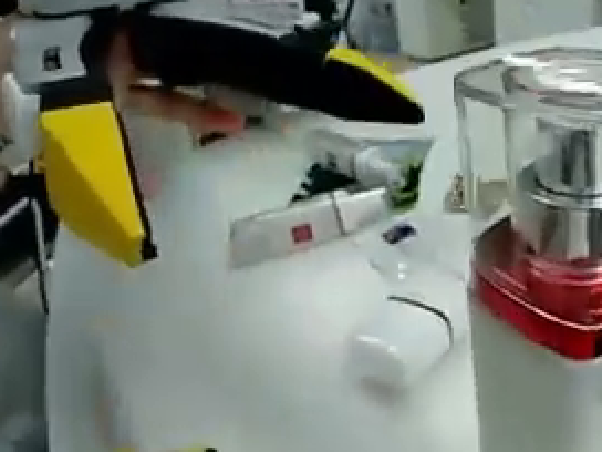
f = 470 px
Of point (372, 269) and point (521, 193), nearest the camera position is point (521, 193).
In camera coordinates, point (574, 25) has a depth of 211.7 centimetres.
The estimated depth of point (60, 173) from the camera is 12.7 centimetres.
